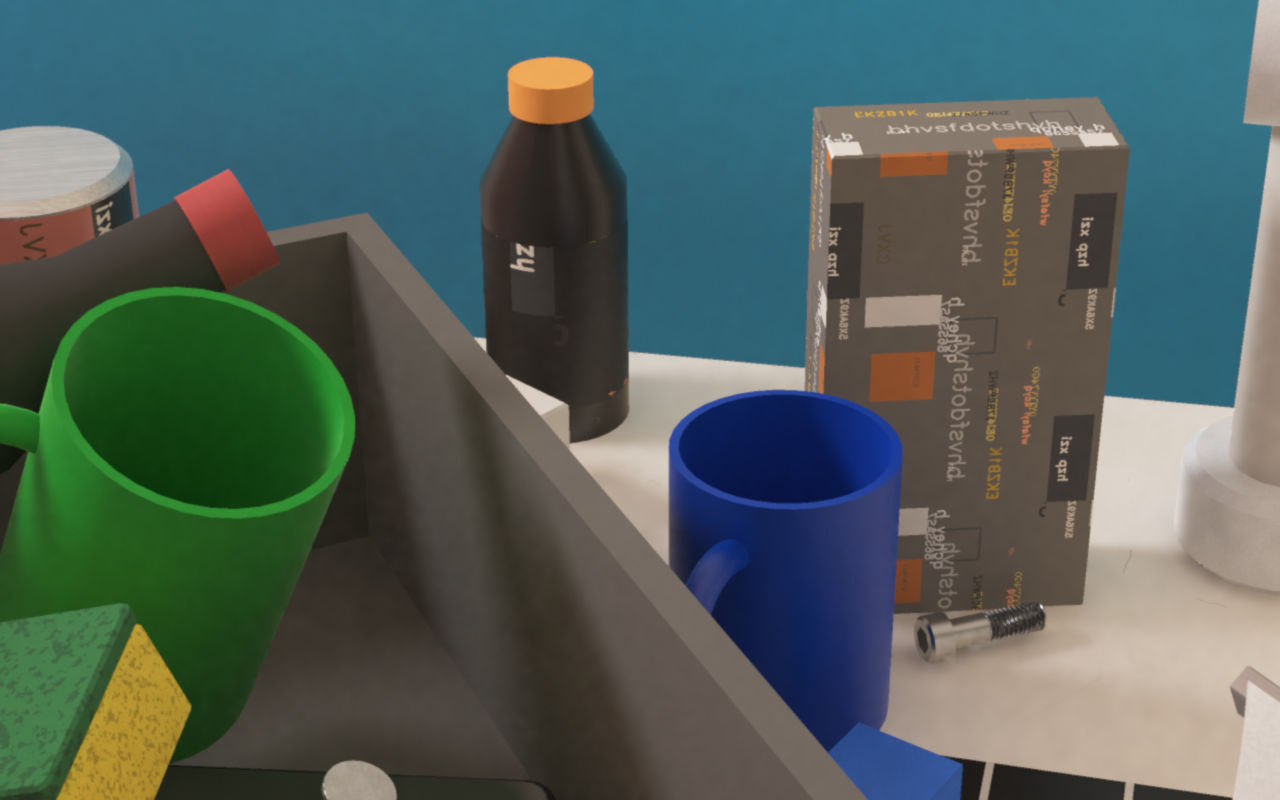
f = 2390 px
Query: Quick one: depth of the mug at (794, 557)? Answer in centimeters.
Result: 68.3 cm
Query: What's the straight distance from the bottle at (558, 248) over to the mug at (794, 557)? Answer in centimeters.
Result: 20.6 cm
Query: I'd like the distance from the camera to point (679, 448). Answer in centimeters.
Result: 71.1 cm
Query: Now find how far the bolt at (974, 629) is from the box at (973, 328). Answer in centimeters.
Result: 9.9 cm
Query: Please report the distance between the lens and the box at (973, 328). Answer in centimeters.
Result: 73.9 cm
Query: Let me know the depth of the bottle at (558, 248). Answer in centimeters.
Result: 84.8 cm
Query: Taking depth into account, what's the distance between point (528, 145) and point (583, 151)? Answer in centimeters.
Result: 2.0 cm
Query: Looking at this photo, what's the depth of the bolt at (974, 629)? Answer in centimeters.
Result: 76.5 cm
